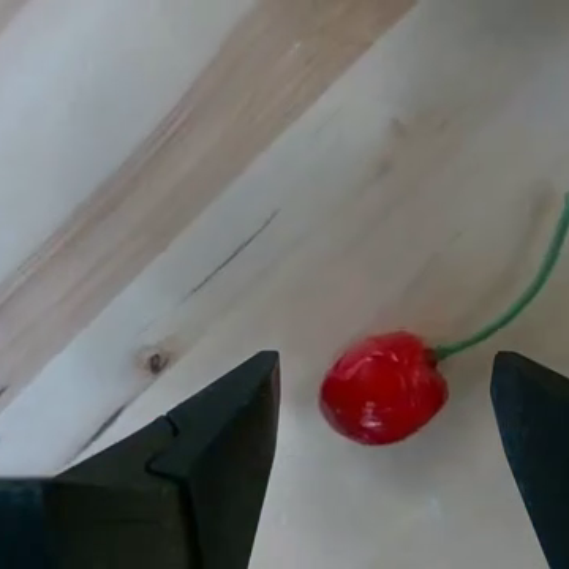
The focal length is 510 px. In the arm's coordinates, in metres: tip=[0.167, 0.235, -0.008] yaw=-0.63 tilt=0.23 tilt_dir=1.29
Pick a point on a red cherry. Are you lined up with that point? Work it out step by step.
Red cherry: pixel (383, 388)
Going straight down, the gripper lands at: (397, 379)
Error right in the picture ≈ -0.003 m
Error up in the picture ≈ 0.002 m
Picture right, in the arm's axes = (cos(yaw), sin(yaw)) = (cos(-0.63), sin(-0.63)) = (0.808, -0.589)
Picture up, in the arm's axes = (-sin(yaw), cos(yaw)) = (0.589, 0.808)
Move = error right · picture right + error up · picture up = -0.003 · (0.808, -0.589) + 0.002 · (0.589, 0.808) = (-0.001, 0.003) m
New position = tip + move = (0.167, 0.235) + (-0.001, 0.003) = (0.166, 0.238) m
Length of the move = √((-0.001)² + 0.003²) = 0.003 m
Lined up (within 0.02 m)? 0.003 < 0.02, so yes
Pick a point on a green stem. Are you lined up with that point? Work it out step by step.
Green stem: pixel (527, 297)
Going straight down, the gripper lands at: (397, 379)
Error right in the picture ≈ 0.028 m
Error up in the picture ≈ 0.017 m
Picture right, in the arm's axes = (cos(yaw), sin(yaw)) = (cos(-0.63), sin(-0.63)) = (0.808, -0.589)
Picture up, in the arm's axes = (-sin(yaw), cos(yaw)) = (0.589, 0.808)
Move = error right · picture right + error up · picture up = 0.028 · (0.808, -0.589) + 0.017 · (0.589, 0.808) = (0.033, -0.003) m
New position = tip + move = (0.167, 0.235) + (0.033, -0.003) = (0.200, 0.232) m
Length of the move = √(0.033² + (-0.003)²) = 0.033 m
Lined up (within 0.02 m)? 0.033 ≥ 0.02, so no
